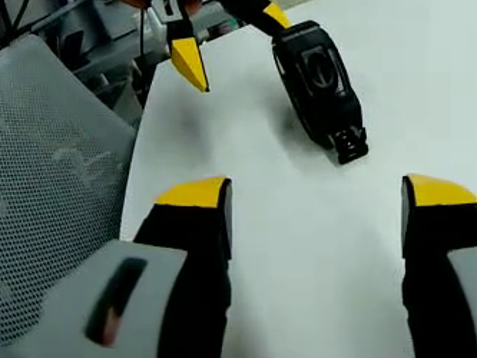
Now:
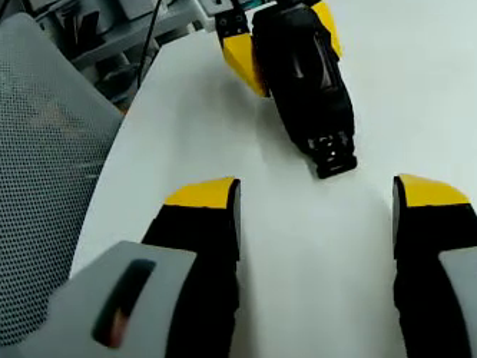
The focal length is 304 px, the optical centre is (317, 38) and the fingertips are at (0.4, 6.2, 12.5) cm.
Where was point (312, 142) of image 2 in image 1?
[331, 136]
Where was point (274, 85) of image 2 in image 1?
[298, 93]
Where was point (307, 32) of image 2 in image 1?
[323, 47]
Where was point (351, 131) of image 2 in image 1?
[360, 124]
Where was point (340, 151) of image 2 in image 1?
[354, 142]
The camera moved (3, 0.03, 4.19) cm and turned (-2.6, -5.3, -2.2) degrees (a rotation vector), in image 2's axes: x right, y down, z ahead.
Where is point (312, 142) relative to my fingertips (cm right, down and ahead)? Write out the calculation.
Match in image 1: (331, 136)
Lens distortion: small
Corrected for the turn = (331, 136) rotated by (2.6, 5.3, 2.2) degrees = (355, 123)
Shift in x = 355 - 312 = 43 px
Pixels from centre = 355 - 317 = 38 px
Depth = (focal length · move right - pixels from centre · move ahead) / shift = (304 · 3 - 38 · 4.19) / 43 = (912 - 159.22) / 43 = 752.78 / 43 = 17.5 cm
Right of the camera ≈ -0.3 cm
Down from the camera ≈ 6.2 cm
Offset = (right, down, depth) - fingertips = (-0.3, 6.2, 17.5) - (0.4, 6.2, 12.5) = (-0.7, 0.0, 5.0) cm
If I closed now, would that point be between the fingertips? no
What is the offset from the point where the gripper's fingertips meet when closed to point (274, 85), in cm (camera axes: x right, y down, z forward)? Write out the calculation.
Match in image 1: (298, 93)
Lens distortion: small
Corrected for the turn = (298, 93) rotated by (2.6, 5.3, 2.2) degrees = (324, 79)
Shift in x = 324 - 274 = 50 px
Pixels from centre = 324 - 317 = 7 px
Depth = (focal length · move right - pixels from centre · move ahead) / shift = (304 · 3 - 7 · 4.19) / 50 = (912 - 29.33) / 50 = 882.67 / 50 = 17.7 cm
Right of the camera = (x - centre x) · depth / focal length = (274 - 317) · 17.7 / 304 = -2.5 cm
Down from the camera = (y - centre y) · depth / focal length = (85 - 38) · 17.7 / 304 = 2.7 cm
Offset = (right, down, depth) - fingertips = (-2.5, 2.7, 17.7) - (0.4, 6.2, 12.5) = (-2.9, -3.5, 5.2) cm
If I closed now, would that point be between the fingertips? no
